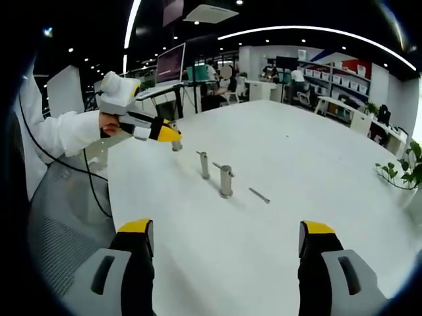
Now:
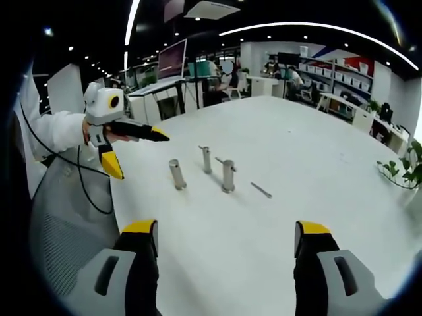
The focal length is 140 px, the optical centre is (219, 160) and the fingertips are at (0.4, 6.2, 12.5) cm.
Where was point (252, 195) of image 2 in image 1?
[250, 200]
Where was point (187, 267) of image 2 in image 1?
[187, 270]
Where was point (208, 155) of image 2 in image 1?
[206, 160]
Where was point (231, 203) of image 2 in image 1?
[228, 208]
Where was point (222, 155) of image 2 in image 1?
[219, 160]
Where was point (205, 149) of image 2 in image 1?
[203, 154]
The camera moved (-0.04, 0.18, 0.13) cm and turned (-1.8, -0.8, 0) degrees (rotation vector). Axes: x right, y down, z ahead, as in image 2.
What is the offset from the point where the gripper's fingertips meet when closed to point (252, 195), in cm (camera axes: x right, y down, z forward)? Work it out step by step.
Match in image 1: (250, 200)
Lens distortion: small
Corrected for the turn = (250, 200) rotated by (1.8, 0.8, 0) degrees = (252, 195)
Disparity in x = 252 - 252 = 0 px, too small to triangulate
Depth ≈ 25.9 cm
Right of the camera ≈ 6.2 cm
Down from the camera ≈ 6.7 cm
Offset = (right, down, depth) - fingertips = (6.2, 6.7, 25.9) - (0.4, 6.2, 12.5) = (5.8, 0.5, 13.4) cm
Between the fingers? no
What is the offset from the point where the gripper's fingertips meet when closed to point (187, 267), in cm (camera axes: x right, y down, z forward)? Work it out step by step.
Match in image 1: (187, 270)
Lens distortion: too large to triangulate
Depth ≈ 15.3 cm
Right of the camera ≈ -4.6 cm
Down from the camera ≈ 15.3 cm
Offset = (right, down, depth) - fingertips = (-4.6, 15.3, 15.3) - (0.4, 6.2, 12.5) = (-5.0, 9.1, 2.8) cm
Between the fingers? no
